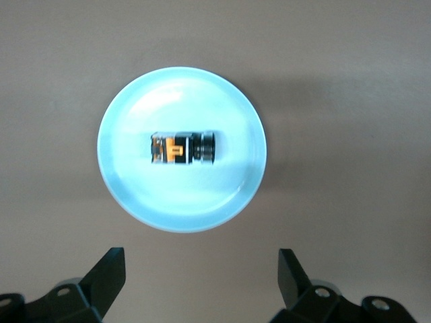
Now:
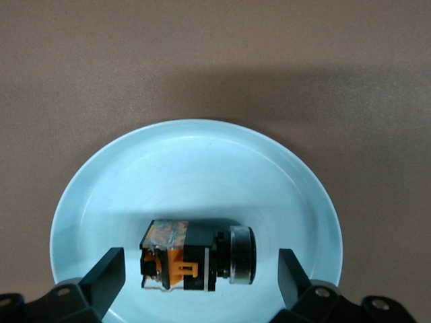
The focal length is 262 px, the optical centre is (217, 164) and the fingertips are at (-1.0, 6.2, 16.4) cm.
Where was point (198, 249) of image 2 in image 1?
[182, 138]
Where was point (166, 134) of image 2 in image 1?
[164, 77]
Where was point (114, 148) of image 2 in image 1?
[134, 86]
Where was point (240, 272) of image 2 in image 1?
[206, 154]
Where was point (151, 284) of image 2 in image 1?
[156, 161]
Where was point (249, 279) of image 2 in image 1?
[211, 158]
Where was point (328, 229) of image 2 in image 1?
[259, 139]
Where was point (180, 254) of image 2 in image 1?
[172, 141]
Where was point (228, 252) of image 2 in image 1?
[200, 143]
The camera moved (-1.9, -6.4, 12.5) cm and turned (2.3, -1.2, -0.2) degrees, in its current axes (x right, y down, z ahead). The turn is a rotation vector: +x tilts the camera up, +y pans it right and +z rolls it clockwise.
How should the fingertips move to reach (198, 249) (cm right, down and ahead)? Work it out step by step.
In image 1: (182, 138)
Lens distortion: small
Without the rotation = (182, 138) rotated by (-2.3, 1.2, 0.2) degrees = (188, 149)
Disparity in y = 149 - 249 = -100 px
Pixels from centre = 149 - 164 = -15 px
Depth = (focal length * move down - pixels from centre * move ahead) / disparity = (262 * (-6.4) - (-15) * 12.5) / (-100) = (-1676.8 - (-187.5)) / (-100) = -1489.3 / (-100) = 14.9 cm
Right of the camera = (x - centre x) * depth / focal length = (198 - 217) * 14.9 / 262 = -1.1 cm
Down from the camera = (y - centre y) * depth / focal length = (249 - 164) * 14.9 / 262 = 4.8 cm
Offset = (right, down, depth) - fingertips = (-1.1, 4.8, 14.9) - (-1.0, 6.2, 16.4) = (-0.1, -1.4, -1.5) cm
Between the fingers? maybe
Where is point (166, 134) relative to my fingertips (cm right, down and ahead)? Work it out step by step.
In image 1: (164, 77)
Lens distortion: small
Without the rotation = (164, 77) rotated by (-2.3, 1.2, 0.2) degrees = (171, 89)
Disparity in y = 89 - 134 = -45 px
Pixels from centre = 89 - 164 = -75 px
Depth = (focal length * move down - pixels from centre * move ahead) / disparity = (262 * (-6.4) - (-75) * 12.5) / (-45) = (-1676.8 - (-937.5)) / (-45) = -739.3 / (-45) = 16.4 cm
Right of the camera = (x - centre x) * depth / focal length = (166 - 217) * 16.4 / 262 = -3.2 cm
Down from the camera = (y - centre y) * depth / focal length = (134 - 164) * 16.4 / 262 = -1.9 cm
Offset = (right, down, depth) - fingertips = (-3.2, -1.9, 16.4) - (-1.0, 6.2, 16.4) = (-2.2, -8.1, 0.0) cm
Between the fingers? no
